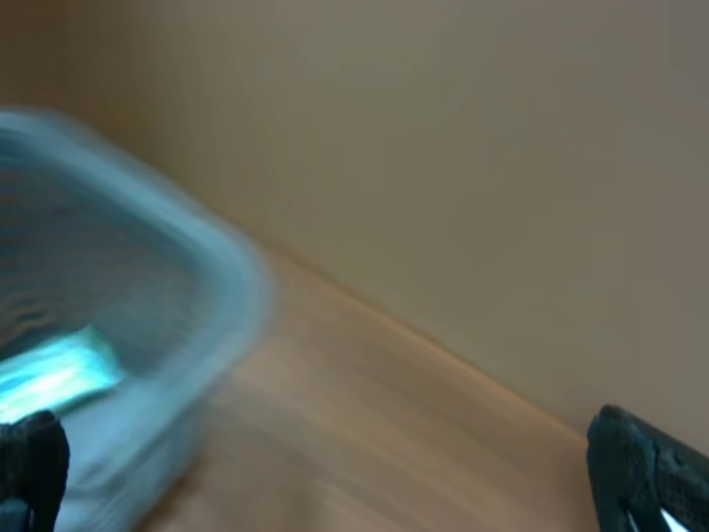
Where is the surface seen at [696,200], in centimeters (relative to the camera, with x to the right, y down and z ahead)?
(28.9, -5.6, 41.1)

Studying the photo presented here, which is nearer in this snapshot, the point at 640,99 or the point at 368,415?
the point at 640,99

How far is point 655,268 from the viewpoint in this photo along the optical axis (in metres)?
0.463

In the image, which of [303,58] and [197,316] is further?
[303,58]

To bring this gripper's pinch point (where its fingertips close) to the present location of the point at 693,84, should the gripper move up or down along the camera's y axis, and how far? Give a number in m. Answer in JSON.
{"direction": "up", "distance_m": 0.170}

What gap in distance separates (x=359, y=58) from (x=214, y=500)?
0.470m

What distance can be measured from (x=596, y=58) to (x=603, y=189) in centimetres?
11.8

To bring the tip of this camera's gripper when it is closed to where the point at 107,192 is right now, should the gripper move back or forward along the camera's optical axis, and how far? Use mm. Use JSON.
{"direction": "forward", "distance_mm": 253}

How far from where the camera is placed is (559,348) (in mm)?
578

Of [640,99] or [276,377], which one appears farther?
[276,377]

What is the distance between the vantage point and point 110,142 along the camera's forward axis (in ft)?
2.452

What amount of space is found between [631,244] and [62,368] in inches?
22.58

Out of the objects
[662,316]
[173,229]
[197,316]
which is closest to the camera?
[173,229]

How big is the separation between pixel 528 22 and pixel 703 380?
0.409 meters

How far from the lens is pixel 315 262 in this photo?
27.20 inches

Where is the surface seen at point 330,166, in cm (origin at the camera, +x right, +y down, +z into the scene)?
(-3.0, -11.9, 57.5)

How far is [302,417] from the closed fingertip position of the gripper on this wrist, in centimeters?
49.6

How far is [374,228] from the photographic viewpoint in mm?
602

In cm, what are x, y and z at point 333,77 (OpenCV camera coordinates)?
(-2.3, -19.7, 50.1)

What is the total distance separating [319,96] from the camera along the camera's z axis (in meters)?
0.524

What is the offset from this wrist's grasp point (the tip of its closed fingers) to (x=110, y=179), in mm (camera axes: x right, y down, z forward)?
(-178, -98, 255)

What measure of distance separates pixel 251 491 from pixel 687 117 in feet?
1.714

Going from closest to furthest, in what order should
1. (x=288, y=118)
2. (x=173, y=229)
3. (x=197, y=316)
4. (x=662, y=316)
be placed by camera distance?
(x=173, y=229) → (x=197, y=316) → (x=662, y=316) → (x=288, y=118)

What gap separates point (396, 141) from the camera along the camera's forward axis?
1.682 feet

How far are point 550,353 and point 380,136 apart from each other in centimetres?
33.1

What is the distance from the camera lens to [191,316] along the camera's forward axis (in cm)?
37.0

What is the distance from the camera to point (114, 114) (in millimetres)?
708
